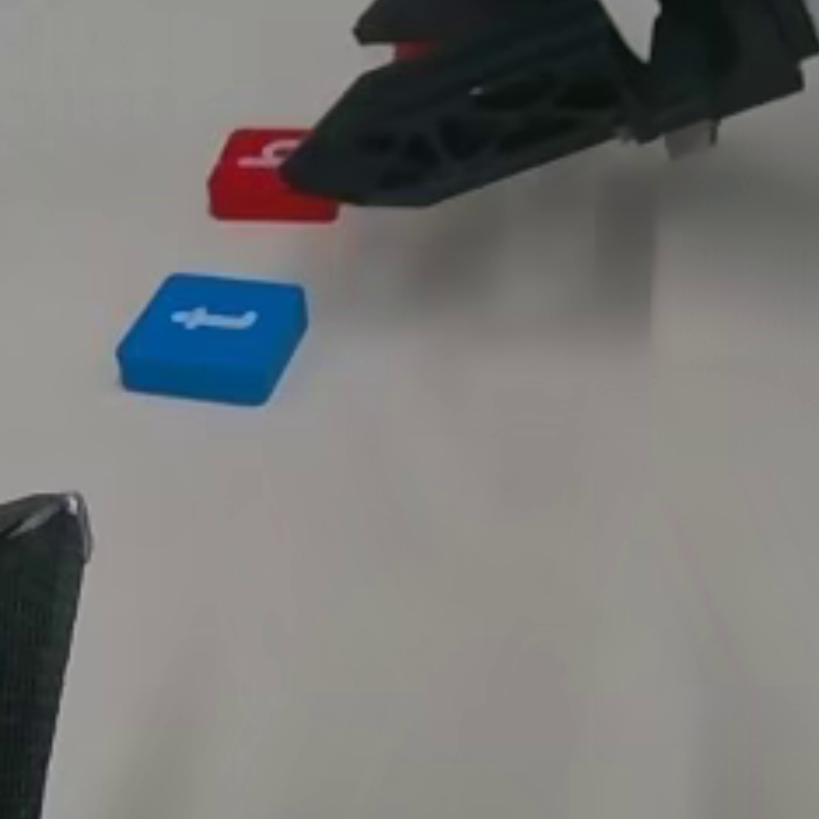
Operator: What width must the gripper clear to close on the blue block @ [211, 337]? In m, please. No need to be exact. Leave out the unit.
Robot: 0.03
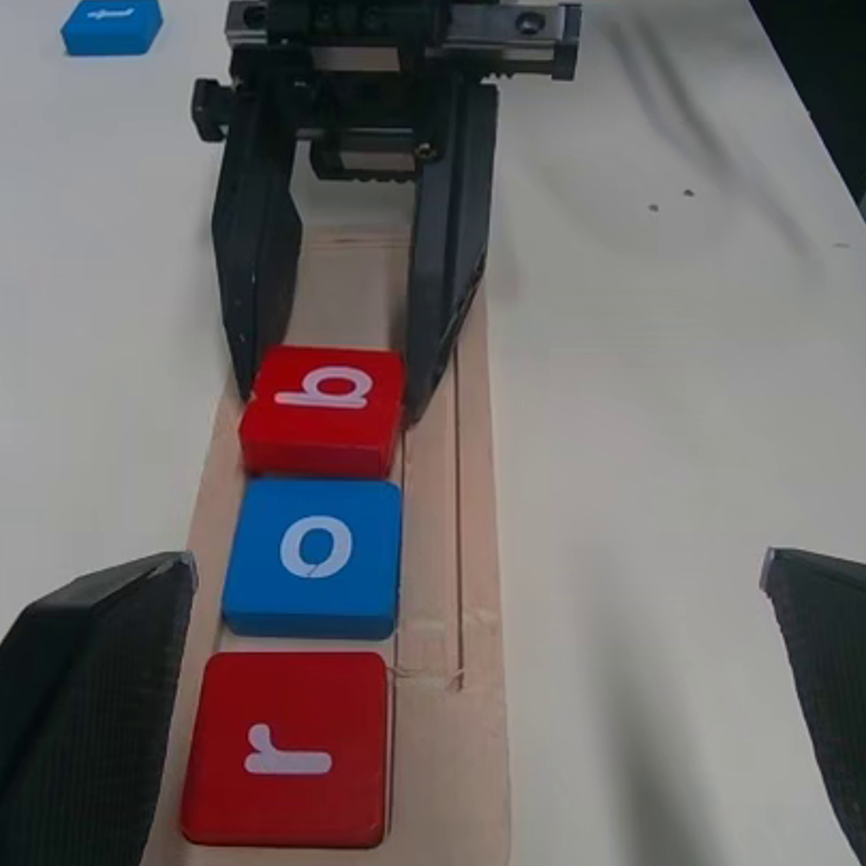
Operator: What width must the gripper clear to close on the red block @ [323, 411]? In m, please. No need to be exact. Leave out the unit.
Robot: 0.03
